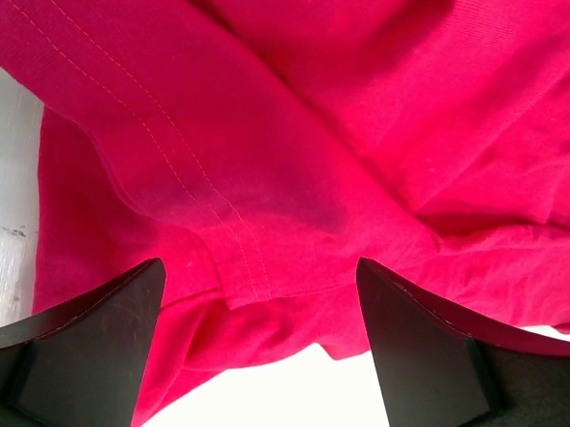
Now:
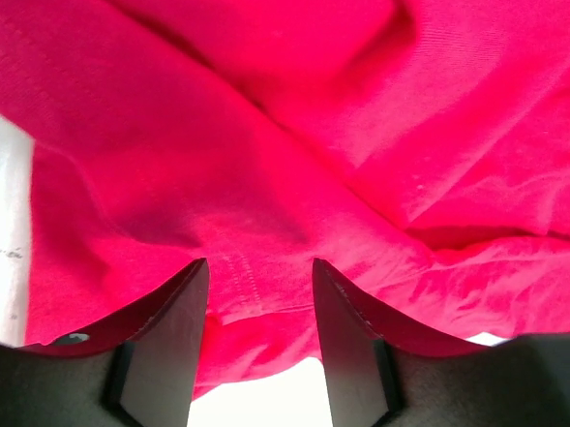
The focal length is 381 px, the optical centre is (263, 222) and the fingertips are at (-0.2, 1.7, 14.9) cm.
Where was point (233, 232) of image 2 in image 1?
[249, 211]
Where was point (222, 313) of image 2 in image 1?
[230, 296]
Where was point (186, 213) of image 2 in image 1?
[201, 188]
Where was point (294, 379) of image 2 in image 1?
[301, 365]
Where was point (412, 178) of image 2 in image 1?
[426, 162]
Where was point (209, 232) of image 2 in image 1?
[224, 210]
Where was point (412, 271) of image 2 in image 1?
[421, 256]
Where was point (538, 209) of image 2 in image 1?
[541, 197]
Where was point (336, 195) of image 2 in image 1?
[355, 174]
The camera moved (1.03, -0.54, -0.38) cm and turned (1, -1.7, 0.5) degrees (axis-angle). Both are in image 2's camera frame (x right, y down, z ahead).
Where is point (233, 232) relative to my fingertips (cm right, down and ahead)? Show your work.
In image 1: (249, 211)
Lens distortion: small
Corrected for the turn = (249, 211) rotated by (-1, 1.7, -0.5) degrees = (260, 218)
Shift in x = 260 - 233 = 27 px
Pixels from centre = 260 - 263 = -3 px
Depth = (focal length * move right - pixels from centre * move ahead) / shift = (381 * 1.03 - (-3) * (-0.38)) / 27 = (392.43 - 1.14) / 27 = 391.29 / 27 = 14.5 cm
Right of the camera = (x - centre x) * depth / focal length = (233 - 263) * 14.5 / 381 = -1.1 cm
Down from the camera = (y - centre y) * depth / focal length = (232 - 222) * 14.5 / 381 = 0.4 cm
From the fingertips = (right, down, depth) - fingertips = (-1.1, 0.4, 14.5) - (-0.2, 1.7, 14.9) = (-0.9, -1.3, -0.4) cm
Would closing now pinch that exact spot? maybe
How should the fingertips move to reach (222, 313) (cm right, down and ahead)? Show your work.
In image 1: (230, 296)
Lens distortion: small
Corrected for the turn = (230, 296) rotated by (-1, 1.7, -0.5) degrees = (242, 303)
Shift in x = 242 - 222 = 20 px
Pixels from centre = 242 - 263 = -21 px
Depth = (focal length * move right - pixels from centre * move ahead) / shift = (381 * 1.03 - (-21) * (-0.38)) / 20 = (392.43 - 7.98) / 20 = 384.45 / 20 = 19.2 cm
Right of the camera = (x - centre x) * depth / focal length = (222 - 263) * 19.2 / 381 = -2.1 cm
Down from the camera = (y - centre y) * depth / focal length = (313 - 222) * 19.2 / 381 = 4.6 cm
From the fingertips = (right, down, depth) - fingertips = (-2.1, 4.6, 19.2) - (-0.2, 1.7, 14.9) = (-1.9, 2.9, 4.3) cm
Would closing now pinch that exact spot? no
